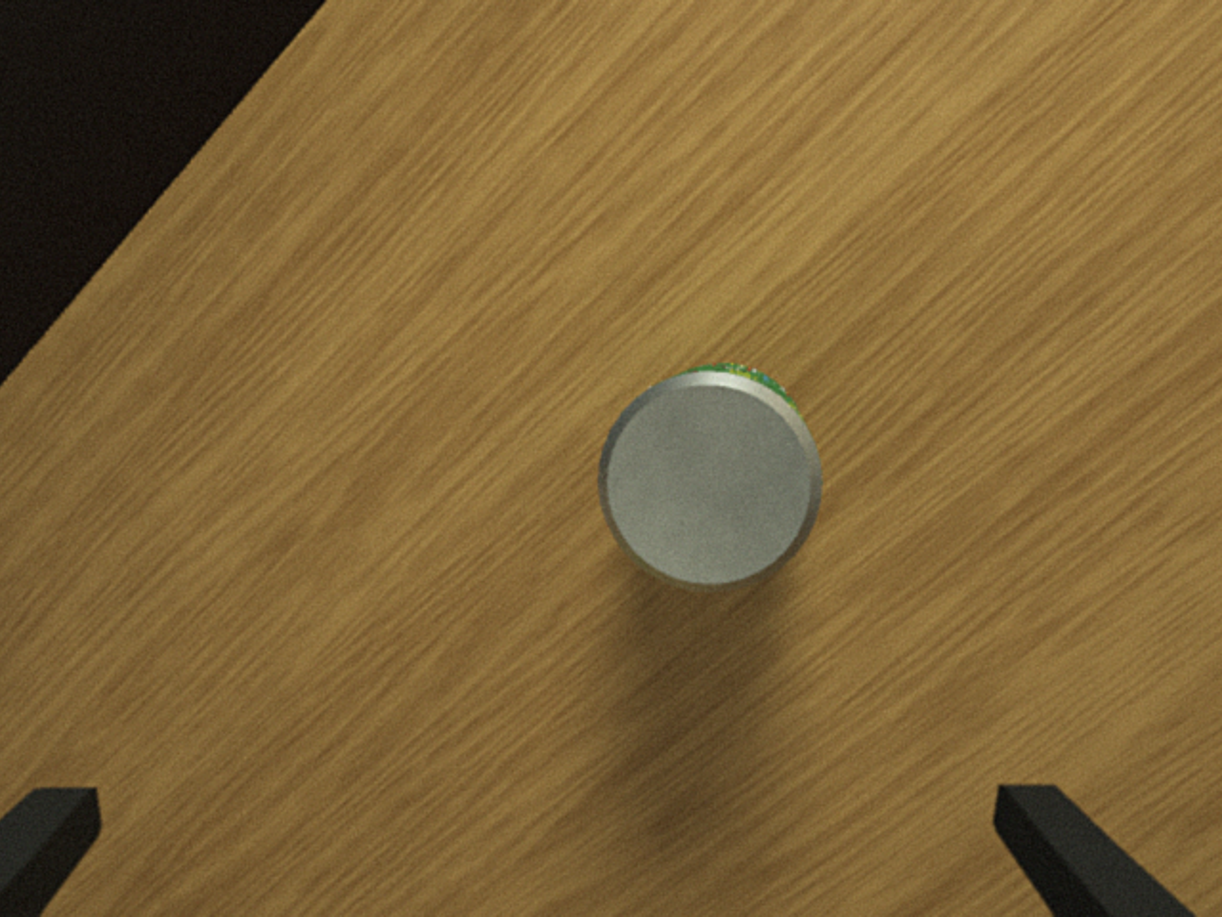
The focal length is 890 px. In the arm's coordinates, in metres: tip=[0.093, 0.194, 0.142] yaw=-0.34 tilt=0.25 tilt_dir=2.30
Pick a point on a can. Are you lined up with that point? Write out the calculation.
Can: at (711, 478)
Going straight down, the gripper lands at: (694, 491)
Offset right in the image ≈ 0.006 m
Offset up in the image ≈ 0.005 m
Image right, in the arm's axes = (cos(yaw), sin(yaw)) = (cos(-0.34), sin(-0.34)) = (0.943, -0.333)
Image up, in the arm's axes = (-sin(yaw), cos(yaw)) = (0.333, 0.943)
Move = offset right × image right + offset up × image up = 0.006 × (0.943, -0.333) + 0.005 × (0.333, 0.943) = (0.007, 0.003) m
Goal = tip + move = (0.093, 0.194) + (0.007, 0.003) = (0.100, 0.197) m
Distance to move = √(0.007² + 0.003²) = 0.008 m
Lined up (within 0.02 m)? 0.008 < 0.02, so yes
